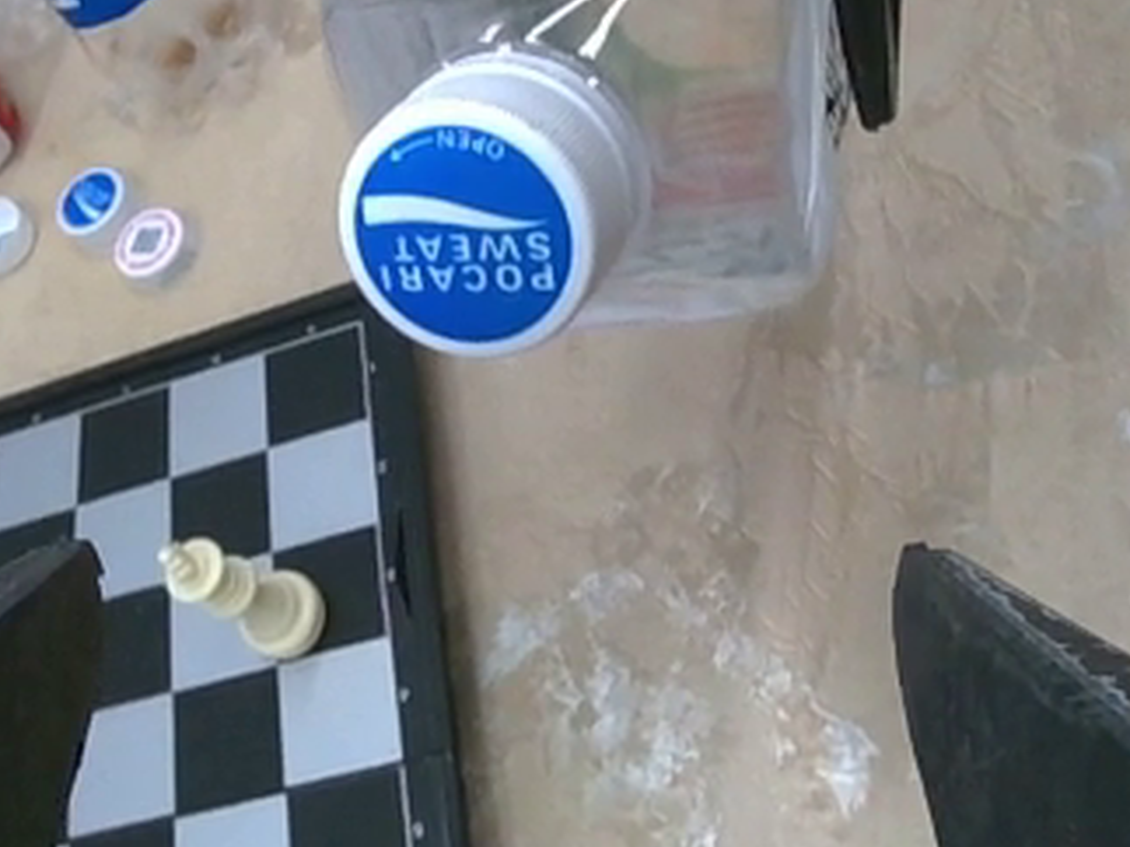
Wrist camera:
From the white bottle cap seen at (495, 194) to the white pawn seen at (278, 610): what is the 3D move in camera-relative left/right, up/down and forward/back? (Unit: inches) Use signs: + is left and down and forward. Answer: +2.9, +3.5, +9.5
Quick one: the white bottle cap seen at (495, 194) narrower than 2.8 inches? (Y/N) Answer: Y
